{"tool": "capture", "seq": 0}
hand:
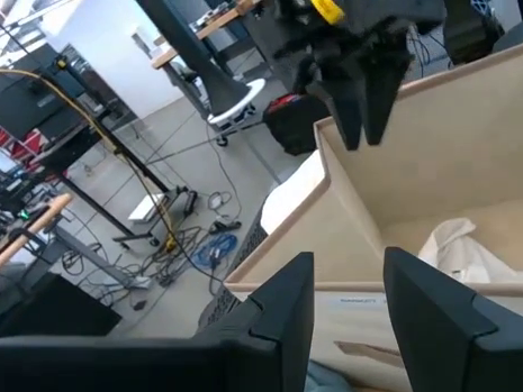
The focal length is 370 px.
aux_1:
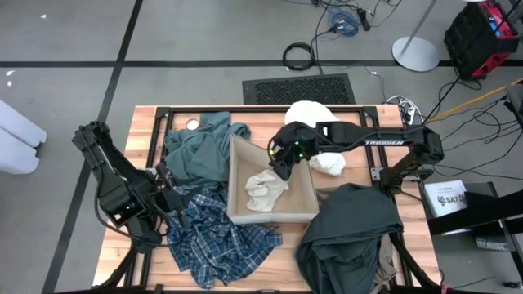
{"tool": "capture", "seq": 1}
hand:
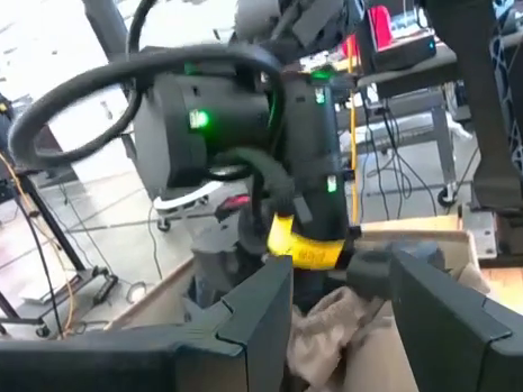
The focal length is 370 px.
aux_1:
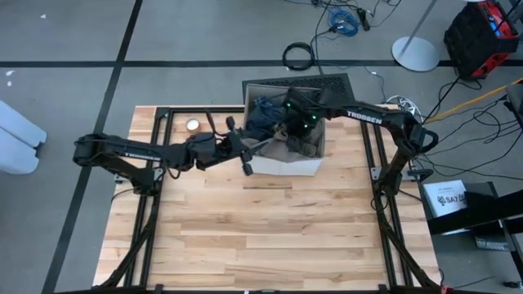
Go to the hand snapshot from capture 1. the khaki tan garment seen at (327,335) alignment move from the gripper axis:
0.001 m left / 0.106 m down
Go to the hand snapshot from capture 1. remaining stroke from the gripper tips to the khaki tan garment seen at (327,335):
0.098 m
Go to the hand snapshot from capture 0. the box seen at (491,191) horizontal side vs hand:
right
